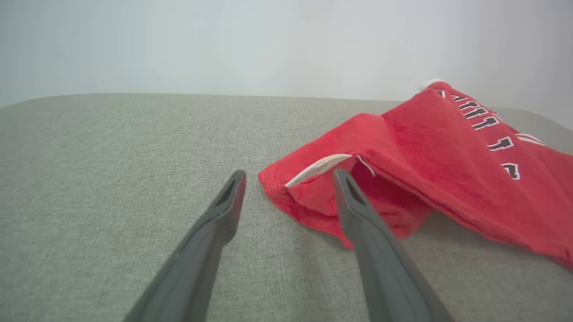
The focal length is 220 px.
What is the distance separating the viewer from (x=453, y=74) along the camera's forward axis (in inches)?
21.64

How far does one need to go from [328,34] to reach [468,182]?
43.1cm

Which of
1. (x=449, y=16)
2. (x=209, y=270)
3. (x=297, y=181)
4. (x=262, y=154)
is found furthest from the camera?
(x=449, y=16)

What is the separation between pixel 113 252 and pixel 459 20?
73.2cm

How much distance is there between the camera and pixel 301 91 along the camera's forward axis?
528mm

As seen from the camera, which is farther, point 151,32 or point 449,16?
point 449,16

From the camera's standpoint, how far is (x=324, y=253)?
5.60 inches

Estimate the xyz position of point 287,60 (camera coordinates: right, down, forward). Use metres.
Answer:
(0.002, -0.249, 0.479)

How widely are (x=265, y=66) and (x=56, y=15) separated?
0.407 meters

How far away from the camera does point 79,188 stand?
0.161 meters

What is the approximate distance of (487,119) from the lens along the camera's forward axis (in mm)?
249

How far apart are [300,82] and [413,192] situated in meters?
0.447

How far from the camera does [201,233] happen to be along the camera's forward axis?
7.3 cm

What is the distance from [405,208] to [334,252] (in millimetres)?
59

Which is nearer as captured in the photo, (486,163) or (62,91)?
(486,163)

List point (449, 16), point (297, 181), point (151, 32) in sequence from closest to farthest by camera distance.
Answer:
point (297, 181) → point (151, 32) → point (449, 16)

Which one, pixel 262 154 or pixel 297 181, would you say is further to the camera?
pixel 262 154

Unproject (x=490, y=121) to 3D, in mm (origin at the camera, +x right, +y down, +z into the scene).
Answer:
(247, -60, 249)

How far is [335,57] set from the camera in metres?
0.489

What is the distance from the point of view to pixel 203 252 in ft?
0.224

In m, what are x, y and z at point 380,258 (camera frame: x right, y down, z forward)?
(0.029, 0.027, 0.066)

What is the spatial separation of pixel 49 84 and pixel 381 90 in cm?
76.4

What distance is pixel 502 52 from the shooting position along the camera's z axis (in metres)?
0.529
